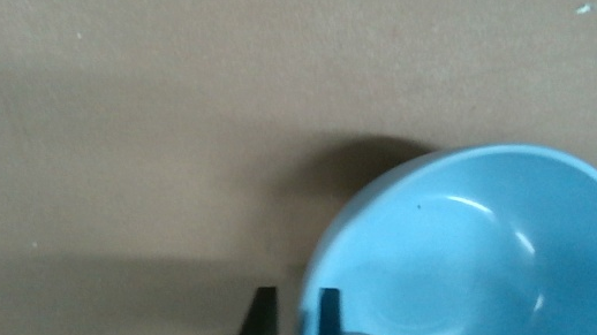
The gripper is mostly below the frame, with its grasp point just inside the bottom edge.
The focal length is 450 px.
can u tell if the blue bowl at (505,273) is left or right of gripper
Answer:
right
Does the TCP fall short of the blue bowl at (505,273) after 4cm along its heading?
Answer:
no
